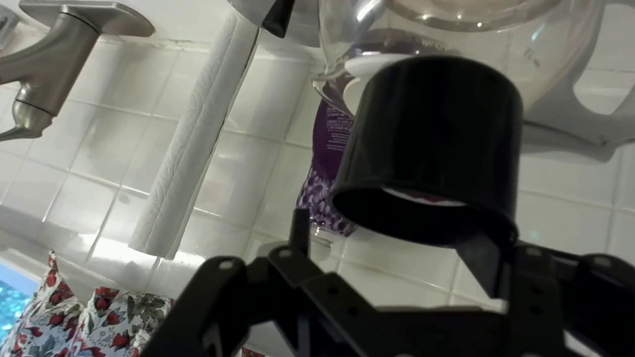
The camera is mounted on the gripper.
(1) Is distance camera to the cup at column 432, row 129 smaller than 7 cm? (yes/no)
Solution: no
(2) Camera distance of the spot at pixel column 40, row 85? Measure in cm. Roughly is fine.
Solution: 49 cm
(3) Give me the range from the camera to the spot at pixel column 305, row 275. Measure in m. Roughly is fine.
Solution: 0.10 m
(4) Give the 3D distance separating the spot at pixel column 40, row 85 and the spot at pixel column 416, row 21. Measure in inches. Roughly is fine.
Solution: 21 in
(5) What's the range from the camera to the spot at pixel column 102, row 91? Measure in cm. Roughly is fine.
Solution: 55 cm
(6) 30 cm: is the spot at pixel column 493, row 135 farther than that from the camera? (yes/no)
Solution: no
